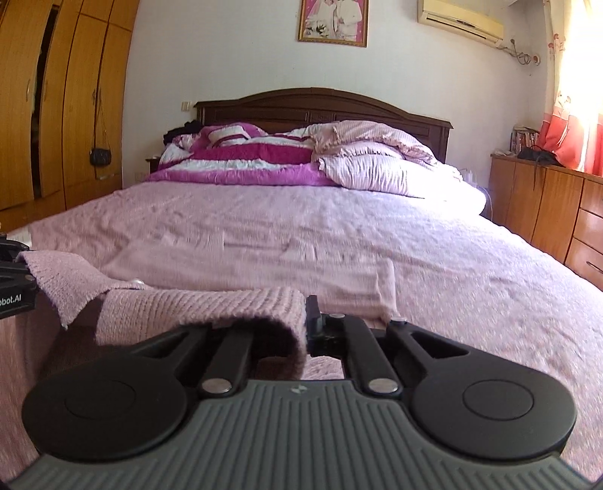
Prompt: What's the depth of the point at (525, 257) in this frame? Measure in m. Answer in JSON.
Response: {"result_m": 0.60}

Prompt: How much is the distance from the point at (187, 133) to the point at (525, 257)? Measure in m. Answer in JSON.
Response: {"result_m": 2.34}

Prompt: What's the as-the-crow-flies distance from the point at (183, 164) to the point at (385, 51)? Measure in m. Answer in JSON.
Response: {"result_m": 1.80}

